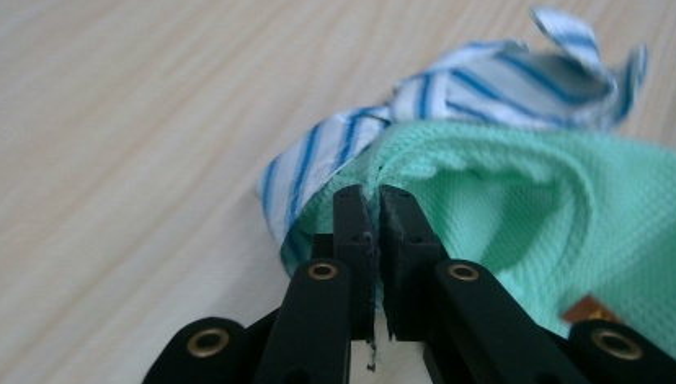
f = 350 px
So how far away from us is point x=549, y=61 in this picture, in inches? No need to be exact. Estimated at 6in.
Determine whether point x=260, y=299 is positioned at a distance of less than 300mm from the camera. yep
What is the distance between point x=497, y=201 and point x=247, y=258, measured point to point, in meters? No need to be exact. Best guess: 0.10m.
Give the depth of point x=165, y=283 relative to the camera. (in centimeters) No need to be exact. It's 14cm away.
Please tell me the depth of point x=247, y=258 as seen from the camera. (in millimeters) Point x=247, y=258 sits about 143mm away.
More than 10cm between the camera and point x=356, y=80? yep
